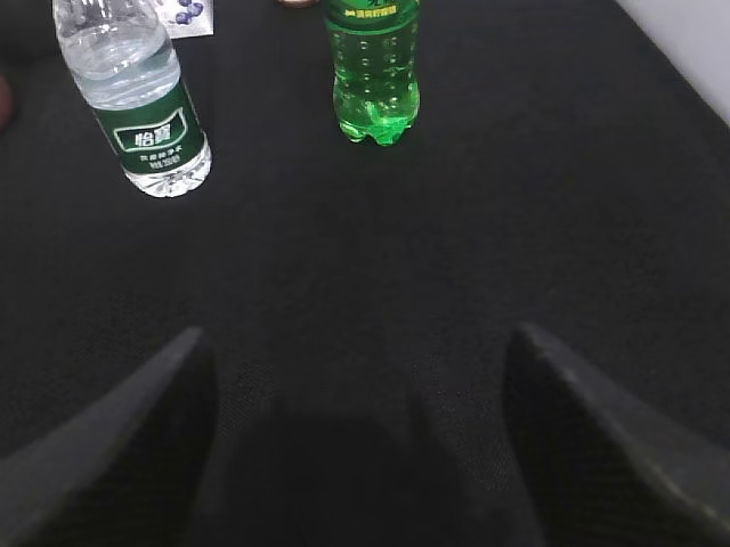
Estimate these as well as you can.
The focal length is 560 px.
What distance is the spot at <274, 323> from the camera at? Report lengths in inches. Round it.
I'd say 9in.
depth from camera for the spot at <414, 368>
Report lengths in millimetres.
That's 214mm.
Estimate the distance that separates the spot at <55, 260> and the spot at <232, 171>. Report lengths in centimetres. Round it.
I get 9cm.
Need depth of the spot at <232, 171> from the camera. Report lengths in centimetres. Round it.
Roughly 28cm from the viewpoint.
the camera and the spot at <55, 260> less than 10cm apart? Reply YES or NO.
NO
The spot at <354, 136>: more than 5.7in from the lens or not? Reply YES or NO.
YES
